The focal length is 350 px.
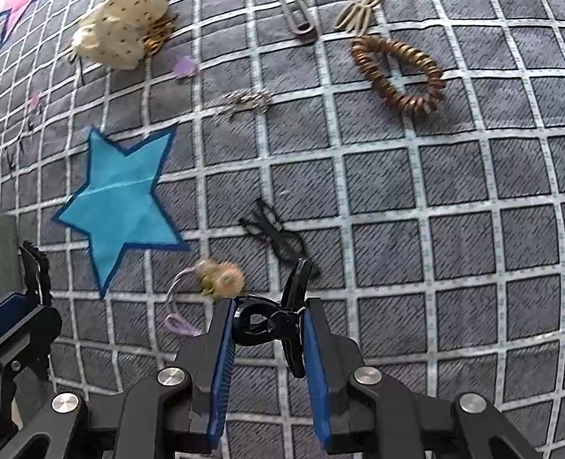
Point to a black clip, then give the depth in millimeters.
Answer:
[276,235], 201 millimeters

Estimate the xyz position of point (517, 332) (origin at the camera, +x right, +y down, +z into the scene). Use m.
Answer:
(0.133, 0.059, 0.161)

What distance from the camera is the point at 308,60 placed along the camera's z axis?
0.672 ft

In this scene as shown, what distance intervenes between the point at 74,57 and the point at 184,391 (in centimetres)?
33.3

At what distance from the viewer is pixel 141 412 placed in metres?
0.061

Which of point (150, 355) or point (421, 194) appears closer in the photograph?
point (421, 194)

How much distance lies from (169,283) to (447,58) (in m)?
0.226

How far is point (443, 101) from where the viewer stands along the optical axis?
0.180 metres

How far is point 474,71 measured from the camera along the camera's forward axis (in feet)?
0.572

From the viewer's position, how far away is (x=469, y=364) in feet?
0.549

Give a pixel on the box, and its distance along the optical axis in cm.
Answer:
(2, 244), 25.1 cm

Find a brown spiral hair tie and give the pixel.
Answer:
(399, 75)

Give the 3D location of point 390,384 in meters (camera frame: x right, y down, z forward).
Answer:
(0.025, 0.035, 0.072)

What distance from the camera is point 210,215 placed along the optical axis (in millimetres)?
215

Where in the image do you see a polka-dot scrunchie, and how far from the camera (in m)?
(125,23), 0.208 m

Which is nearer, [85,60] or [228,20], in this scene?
[228,20]

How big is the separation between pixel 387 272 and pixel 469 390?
3.49 inches

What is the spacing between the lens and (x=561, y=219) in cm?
15.7

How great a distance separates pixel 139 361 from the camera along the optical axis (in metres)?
0.223

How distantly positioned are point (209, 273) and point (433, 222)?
5.08 inches

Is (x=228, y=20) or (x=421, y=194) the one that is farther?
(x=228, y=20)

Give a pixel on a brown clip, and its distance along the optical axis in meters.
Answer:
[297, 15], 0.208 meters
